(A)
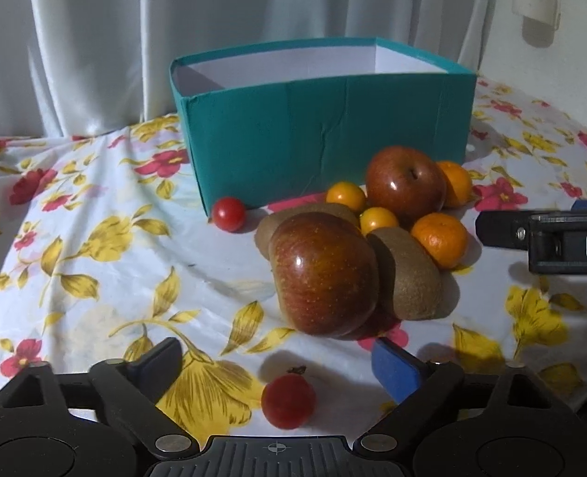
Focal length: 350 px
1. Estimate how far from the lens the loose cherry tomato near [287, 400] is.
Approx. 0.155 m
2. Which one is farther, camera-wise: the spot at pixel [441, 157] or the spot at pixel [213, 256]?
The spot at pixel [441, 157]
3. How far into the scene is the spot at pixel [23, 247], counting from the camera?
Approx. 0.282 m
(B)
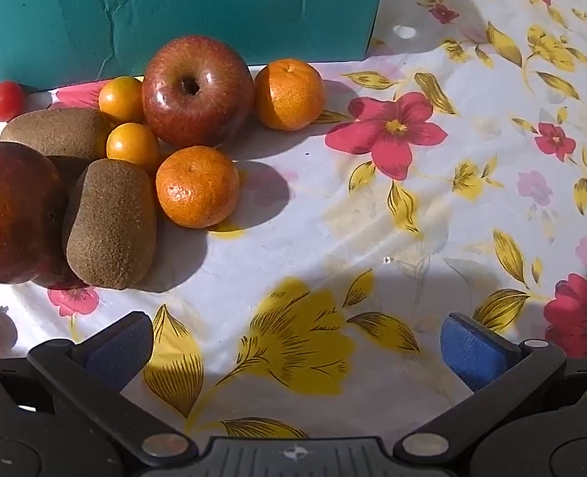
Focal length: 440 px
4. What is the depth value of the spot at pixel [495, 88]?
Approx. 0.313 m
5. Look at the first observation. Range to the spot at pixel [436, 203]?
Approx. 0.254 m
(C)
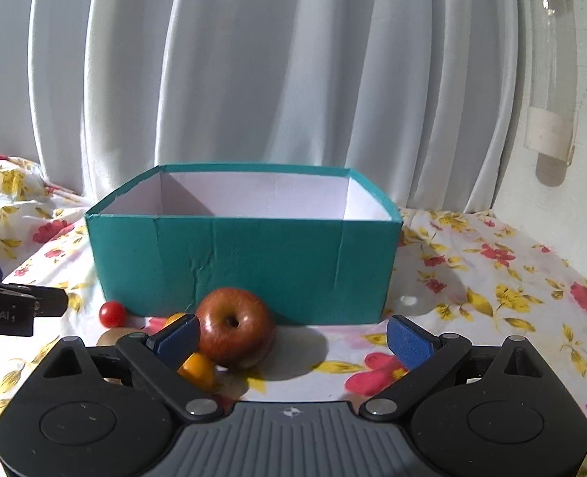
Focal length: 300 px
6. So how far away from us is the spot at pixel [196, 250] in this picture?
Approx. 0.241 m
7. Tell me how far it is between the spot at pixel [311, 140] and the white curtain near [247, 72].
Approx. 0.167 m
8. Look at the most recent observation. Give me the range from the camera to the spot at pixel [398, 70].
Approx. 0.465 m
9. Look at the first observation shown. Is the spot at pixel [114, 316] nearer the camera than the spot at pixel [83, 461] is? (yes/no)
No
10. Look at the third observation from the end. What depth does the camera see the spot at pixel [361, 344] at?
Approx. 0.199 m
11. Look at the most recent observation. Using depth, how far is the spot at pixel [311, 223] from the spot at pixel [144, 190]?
Approx. 0.257 m
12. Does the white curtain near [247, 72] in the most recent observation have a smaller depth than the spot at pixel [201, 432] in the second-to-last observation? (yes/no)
No
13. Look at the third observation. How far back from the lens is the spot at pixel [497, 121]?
Approx. 0.521 m
